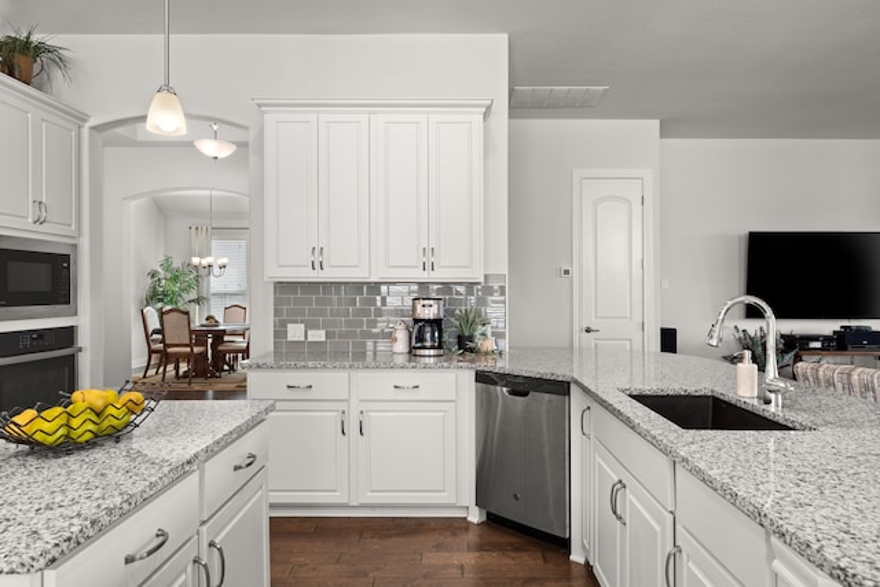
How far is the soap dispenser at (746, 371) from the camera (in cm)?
225.4
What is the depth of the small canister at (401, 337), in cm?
388.5
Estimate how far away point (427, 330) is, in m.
3.791
